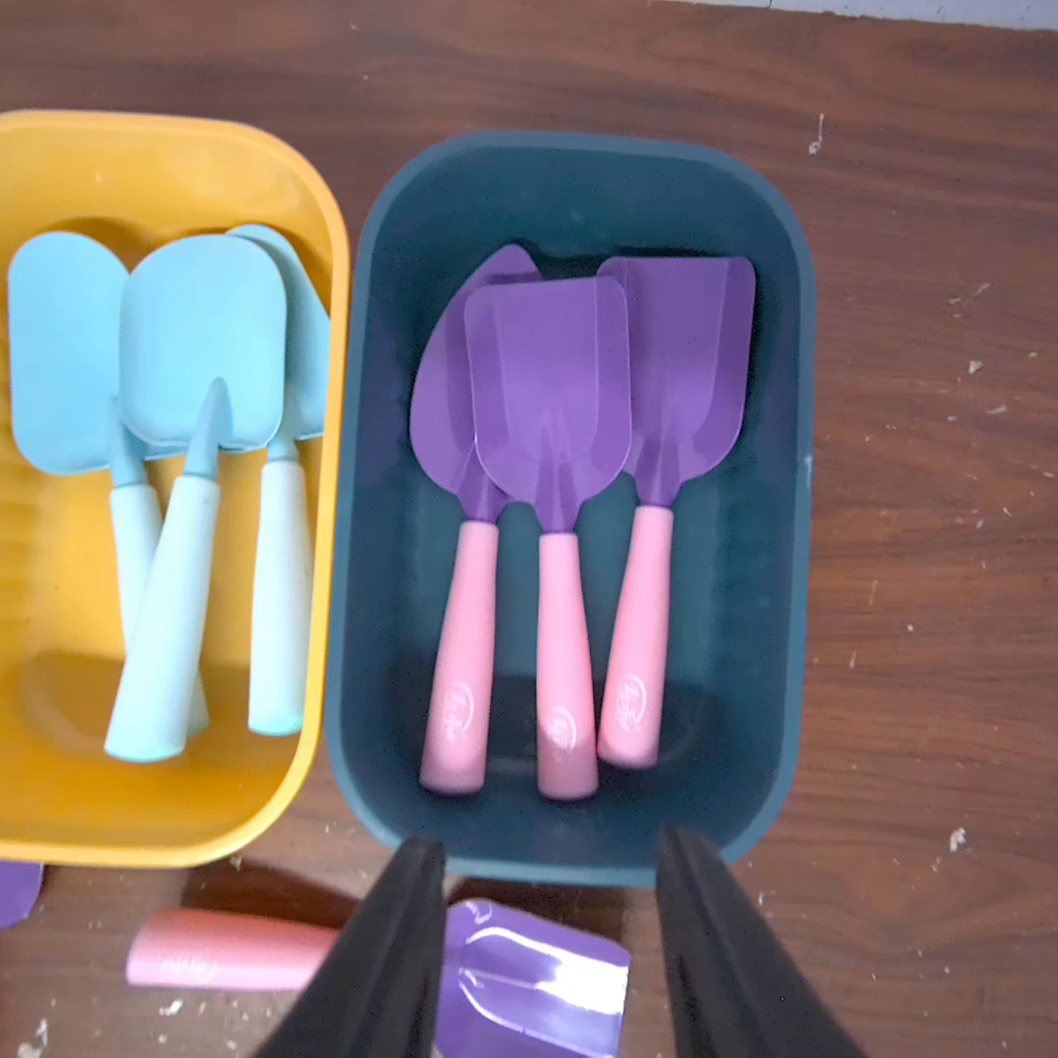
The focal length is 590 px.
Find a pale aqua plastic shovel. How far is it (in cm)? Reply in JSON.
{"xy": [202, 295], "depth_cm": 25.4}
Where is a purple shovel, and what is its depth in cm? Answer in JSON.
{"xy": [548, 332], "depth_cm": 25.3}
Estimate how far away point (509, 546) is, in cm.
27.4
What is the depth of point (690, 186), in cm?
22.7
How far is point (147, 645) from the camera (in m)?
0.232
